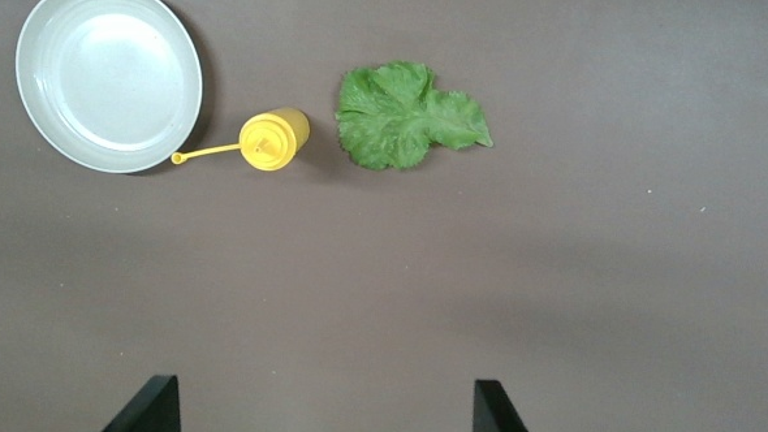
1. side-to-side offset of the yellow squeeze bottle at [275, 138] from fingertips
left: 5.8 cm
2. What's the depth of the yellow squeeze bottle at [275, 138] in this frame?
40.8 cm
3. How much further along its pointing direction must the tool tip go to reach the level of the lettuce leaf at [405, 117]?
38.9 cm
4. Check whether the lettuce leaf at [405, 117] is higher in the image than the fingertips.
yes
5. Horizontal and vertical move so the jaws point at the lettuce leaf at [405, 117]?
right: 5.9 cm; up: 11.2 cm
